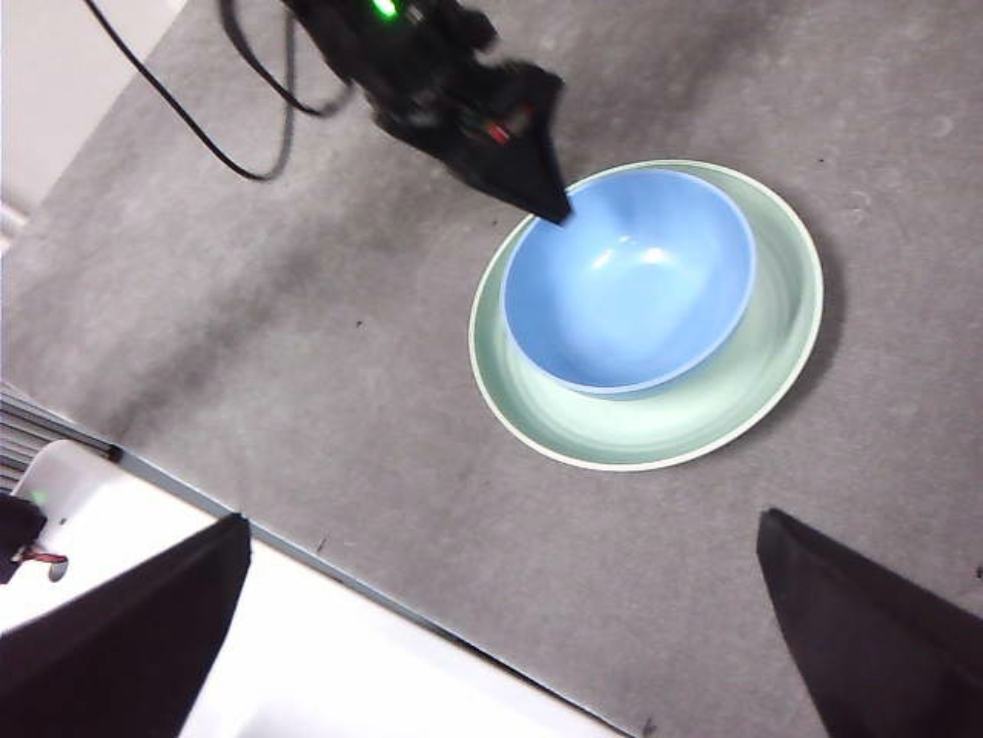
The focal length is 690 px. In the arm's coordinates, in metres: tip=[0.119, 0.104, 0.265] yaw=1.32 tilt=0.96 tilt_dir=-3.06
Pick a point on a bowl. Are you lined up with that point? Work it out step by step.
Bowl: at (628, 279)
Going straight down, the gripper lands at: (729, 679)
Error right in the picture ≈ -0.025 m
Error up in the picture ≈ 0.230 m
Picture right, in the arm's axes = (cos(yaw), sin(yaw)) = (cos(1.32), sin(1.32)) = (0.248, 0.969)
Picture up, in the arm's axes = (-sin(yaw), cos(yaw)) = (-0.969, 0.248)
Move = error right * picture right + error up * picture up = -0.025 * (0.248, 0.969) + 0.230 * (-0.969, 0.248) = (-0.229, 0.033) m
Target = tip + move = (0.119, 0.104) + (-0.229, 0.033) = (-0.110, 0.137) m
Distance to move = sqrt((-0.229)^2 + 0.033^2) = 0.231 m
Lined up (within 0.02 m)? 0.231 >= 0.02, so no
